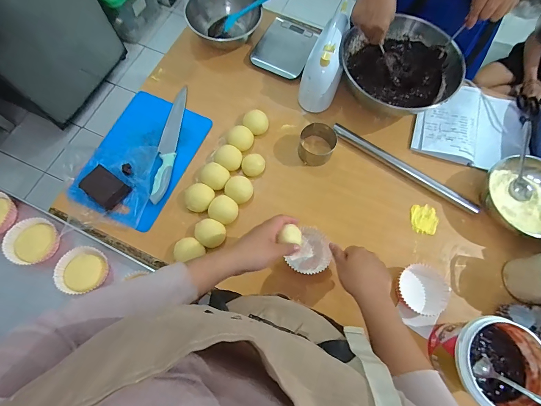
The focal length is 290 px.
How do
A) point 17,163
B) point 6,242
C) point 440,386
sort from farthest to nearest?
point 17,163 → point 6,242 → point 440,386

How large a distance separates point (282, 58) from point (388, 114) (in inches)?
11.83

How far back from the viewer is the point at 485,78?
162.5 centimetres

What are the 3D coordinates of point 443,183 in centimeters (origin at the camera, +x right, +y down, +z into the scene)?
(38.9, -4.4, 65.9)

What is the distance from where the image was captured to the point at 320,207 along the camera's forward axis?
0.636 m

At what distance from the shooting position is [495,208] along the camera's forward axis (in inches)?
22.90

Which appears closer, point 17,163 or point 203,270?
point 203,270

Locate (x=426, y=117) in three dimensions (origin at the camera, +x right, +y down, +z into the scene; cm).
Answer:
(37.1, -20.4, 69.7)

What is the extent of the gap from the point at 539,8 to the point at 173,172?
241.2 cm

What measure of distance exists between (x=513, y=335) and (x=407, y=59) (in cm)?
60.7

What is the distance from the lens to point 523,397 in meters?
0.438

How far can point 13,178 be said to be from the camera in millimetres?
1491

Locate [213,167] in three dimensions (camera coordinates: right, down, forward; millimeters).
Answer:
(-121, -76, 623)

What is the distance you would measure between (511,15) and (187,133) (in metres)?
2.355

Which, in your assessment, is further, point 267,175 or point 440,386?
point 267,175

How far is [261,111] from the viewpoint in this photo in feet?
2.232

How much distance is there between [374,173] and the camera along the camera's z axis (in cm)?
65.7

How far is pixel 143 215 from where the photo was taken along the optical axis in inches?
23.55

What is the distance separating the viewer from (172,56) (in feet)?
2.438

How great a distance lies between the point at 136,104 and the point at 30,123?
1.222 metres

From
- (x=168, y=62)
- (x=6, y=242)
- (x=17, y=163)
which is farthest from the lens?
(x=17, y=163)

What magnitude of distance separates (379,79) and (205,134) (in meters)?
0.436

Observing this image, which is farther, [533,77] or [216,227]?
[533,77]
